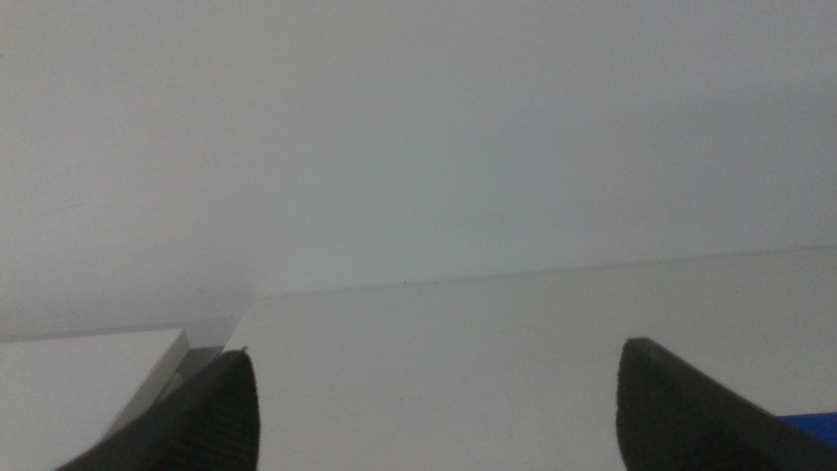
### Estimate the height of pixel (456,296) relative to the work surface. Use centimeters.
0.0 centimeters.

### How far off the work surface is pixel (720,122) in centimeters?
14.8 centimeters.

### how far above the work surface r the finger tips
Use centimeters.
21.3 centimeters.

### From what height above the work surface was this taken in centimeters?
28.2 centimeters.

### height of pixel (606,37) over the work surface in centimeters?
24.1 centimeters.

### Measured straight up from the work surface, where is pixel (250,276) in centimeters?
2.7 centimeters.

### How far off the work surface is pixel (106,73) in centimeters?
25.8 centimeters.

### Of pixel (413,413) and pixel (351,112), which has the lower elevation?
Pixel (413,413).

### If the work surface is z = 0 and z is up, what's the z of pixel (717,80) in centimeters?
19.0 centimeters.

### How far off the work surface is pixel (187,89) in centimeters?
23.5 centimeters.

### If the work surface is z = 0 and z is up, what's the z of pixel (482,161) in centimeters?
13.3 centimeters.

